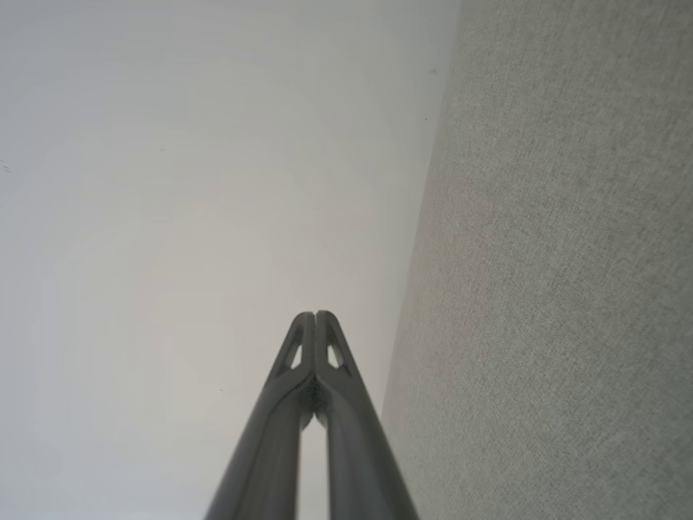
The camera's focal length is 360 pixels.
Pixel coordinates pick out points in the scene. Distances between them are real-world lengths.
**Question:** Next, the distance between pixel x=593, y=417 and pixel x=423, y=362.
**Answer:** About 0.213m.

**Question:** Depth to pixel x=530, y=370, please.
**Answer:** About 0.200m.

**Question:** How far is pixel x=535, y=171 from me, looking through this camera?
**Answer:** About 0.198m.

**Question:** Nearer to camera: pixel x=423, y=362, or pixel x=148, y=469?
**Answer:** Pixel x=423, y=362.

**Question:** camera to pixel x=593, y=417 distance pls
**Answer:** About 0.162m.

